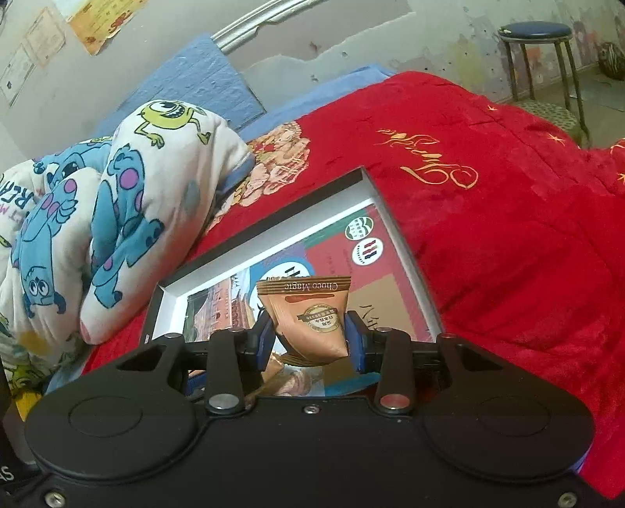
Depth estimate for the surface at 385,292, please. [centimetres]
22.0 centimetres
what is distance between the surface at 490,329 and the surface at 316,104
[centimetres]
69.6 centimetres
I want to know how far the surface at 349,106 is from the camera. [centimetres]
54.2 centimetres
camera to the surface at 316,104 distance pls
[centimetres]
70.0 centimetres
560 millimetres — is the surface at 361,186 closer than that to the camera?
yes
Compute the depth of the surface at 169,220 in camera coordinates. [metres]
0.408 metres
